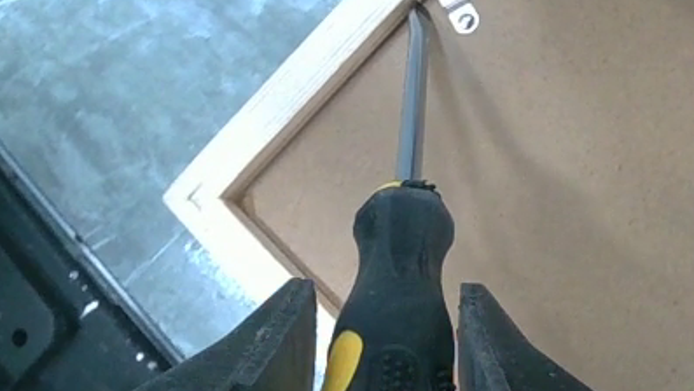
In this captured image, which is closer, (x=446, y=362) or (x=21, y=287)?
(x=446, y=362)

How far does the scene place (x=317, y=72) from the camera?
248 mm

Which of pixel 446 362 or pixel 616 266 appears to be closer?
pixel 446 362

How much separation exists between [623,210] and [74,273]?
18.7 centimetres

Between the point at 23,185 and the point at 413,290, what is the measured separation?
0.651 ft

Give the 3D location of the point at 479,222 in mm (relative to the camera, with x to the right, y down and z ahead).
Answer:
(41, 8, 232)

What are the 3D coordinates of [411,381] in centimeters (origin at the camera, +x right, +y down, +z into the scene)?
(1.0, 2.8, 11.5)

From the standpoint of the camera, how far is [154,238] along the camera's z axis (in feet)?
0.886

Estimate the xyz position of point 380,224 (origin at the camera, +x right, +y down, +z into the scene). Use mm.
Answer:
(7, 6, 149)

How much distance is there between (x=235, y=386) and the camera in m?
0.092

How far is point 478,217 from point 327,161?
0.053 meters

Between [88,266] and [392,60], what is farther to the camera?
[88,266]

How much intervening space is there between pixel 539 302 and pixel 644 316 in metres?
0.031

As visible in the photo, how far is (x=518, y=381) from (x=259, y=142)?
0.170 metres

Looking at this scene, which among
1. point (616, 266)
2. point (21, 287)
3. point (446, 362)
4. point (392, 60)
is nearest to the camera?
point (446, 362)

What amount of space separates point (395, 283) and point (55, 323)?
171 mm

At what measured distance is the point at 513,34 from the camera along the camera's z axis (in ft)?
0.767

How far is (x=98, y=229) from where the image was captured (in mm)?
276

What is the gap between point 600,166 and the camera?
223 mm

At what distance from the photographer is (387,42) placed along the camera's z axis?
0.244 metres

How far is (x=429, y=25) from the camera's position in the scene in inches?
9.48

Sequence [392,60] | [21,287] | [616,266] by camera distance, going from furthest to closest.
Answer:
[21,287]
[392,60]
[616,266]

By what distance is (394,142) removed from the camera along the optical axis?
24.5 cm
